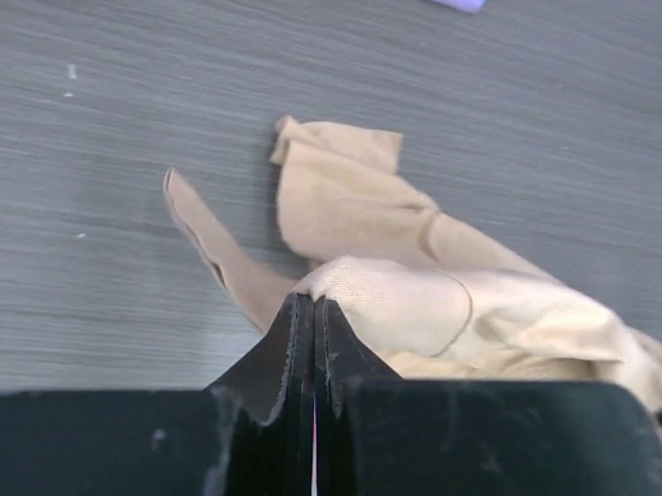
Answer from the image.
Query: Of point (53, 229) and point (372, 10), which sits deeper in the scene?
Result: Point (372, 10)
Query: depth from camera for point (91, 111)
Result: 35.0 centimetres
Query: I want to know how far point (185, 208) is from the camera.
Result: 35.4 centimetres
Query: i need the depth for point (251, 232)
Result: 37.6 centimetres
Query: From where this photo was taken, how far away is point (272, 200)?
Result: 38.5 centimetres
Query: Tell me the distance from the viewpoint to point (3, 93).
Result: 33.3 centimetres
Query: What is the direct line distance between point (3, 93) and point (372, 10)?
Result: 29.9 centimetres
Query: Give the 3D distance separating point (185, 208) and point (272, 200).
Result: 6.7 centimetres
